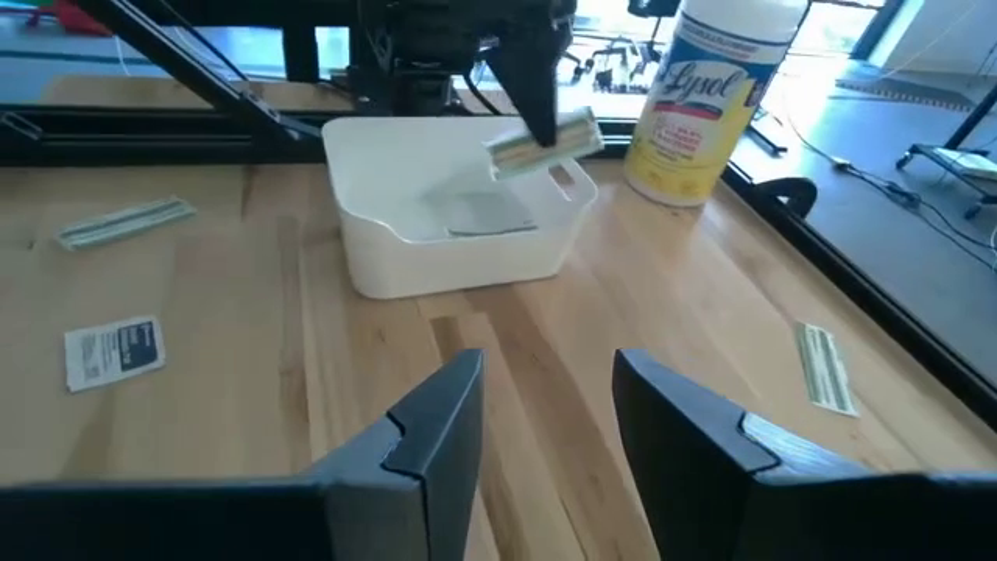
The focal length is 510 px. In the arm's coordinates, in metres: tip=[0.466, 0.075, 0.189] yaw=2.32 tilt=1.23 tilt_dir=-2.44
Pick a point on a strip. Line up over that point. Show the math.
Strip: at (569, 141)
Spot straight below the gripper: below the picture
Error right in the picture ≈ 0.041 m
Error up in the picture ≈ 0.268 m
Picture right, in the arm's axes = (cos(yaw), sin(yaw)) = (cos(2.32), sin(2.32)) = (-0.681, 0.732)
Picture up, in the arm's axes = (-sin(yaw), cos(yaw)) = (-0.732, -0.681)
Move = error right · picture right + error up · picture up = 0.041 · (-0.681, 0.732) + 0.268 · (-0.732, -0.681) = (-0.224, -0.152) m
Target = tip + move = (0.466, 0.075) + (-0.224, -0.152) = (0.242, -0.077) m
Length of the move = √((-0.224)² + (-0.152)²) = 0.271 m
Lined up to begin with (within 0.02 m)? 0.271 ≥ 0.02, so no
